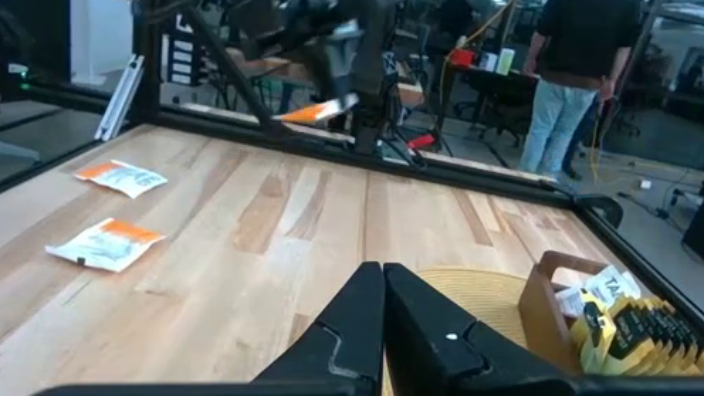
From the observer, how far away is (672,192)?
354.1 cm

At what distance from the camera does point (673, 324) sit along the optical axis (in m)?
0.310

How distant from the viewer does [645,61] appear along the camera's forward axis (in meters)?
3.603

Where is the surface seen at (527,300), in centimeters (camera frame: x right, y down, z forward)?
(16.0, 9.3, 41.8)

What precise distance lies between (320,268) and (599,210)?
0.493 m

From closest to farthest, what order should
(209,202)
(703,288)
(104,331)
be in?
(104,331) < (209,202) < (703,288)

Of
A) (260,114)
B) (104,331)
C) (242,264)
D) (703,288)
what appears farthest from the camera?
(703,288)

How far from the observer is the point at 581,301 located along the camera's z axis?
369 millimetres

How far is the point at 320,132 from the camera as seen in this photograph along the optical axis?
2.514ft

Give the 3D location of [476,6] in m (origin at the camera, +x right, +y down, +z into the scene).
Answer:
(0.903, -1.394, 3.380)

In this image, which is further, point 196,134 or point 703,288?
point 703,288

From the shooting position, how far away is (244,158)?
66.9 cm

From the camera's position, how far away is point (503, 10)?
3323mm

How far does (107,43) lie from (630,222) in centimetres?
356.6

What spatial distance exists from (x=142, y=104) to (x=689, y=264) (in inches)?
119.69

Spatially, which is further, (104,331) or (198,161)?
(198,161)

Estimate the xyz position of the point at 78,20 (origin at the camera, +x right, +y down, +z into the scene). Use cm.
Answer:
(-152.1, -98.7, 254.8)

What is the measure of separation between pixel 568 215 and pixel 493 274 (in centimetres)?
29.3

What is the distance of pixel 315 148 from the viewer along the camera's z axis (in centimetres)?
72.1

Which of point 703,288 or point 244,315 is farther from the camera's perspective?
point 703,288

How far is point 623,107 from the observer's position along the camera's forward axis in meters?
3.693

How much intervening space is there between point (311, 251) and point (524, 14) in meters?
3.421

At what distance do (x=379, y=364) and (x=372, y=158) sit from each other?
67.1cm
